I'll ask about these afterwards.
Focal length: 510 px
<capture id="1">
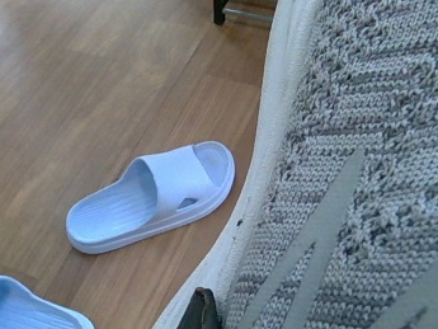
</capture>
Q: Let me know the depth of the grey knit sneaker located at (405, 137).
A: ~0.079 m
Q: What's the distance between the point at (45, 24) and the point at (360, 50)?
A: ~0.951 m
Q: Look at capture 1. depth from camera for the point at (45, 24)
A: ~0.948 m
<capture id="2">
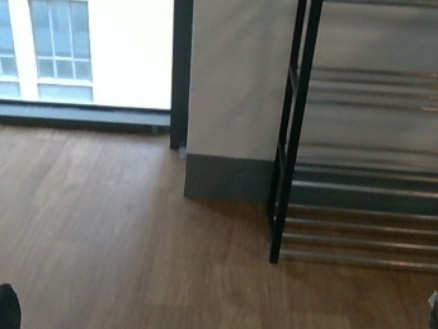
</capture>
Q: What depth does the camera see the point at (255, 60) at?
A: ~1.039 m
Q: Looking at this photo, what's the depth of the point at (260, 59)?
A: ~1.036 m
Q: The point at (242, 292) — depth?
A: ~0.832 m
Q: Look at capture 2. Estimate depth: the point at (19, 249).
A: ~0.895 m
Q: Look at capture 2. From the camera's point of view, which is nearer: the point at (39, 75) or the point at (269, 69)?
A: the point at (269, 69)
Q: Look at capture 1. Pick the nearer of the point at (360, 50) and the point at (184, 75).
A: the point at (360, 50)
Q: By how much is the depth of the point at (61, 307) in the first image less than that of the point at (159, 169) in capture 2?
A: 0.614 m
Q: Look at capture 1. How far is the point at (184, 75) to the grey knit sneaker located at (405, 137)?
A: ~0.777 m
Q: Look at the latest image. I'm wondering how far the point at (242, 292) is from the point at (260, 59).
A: ~0.470 m
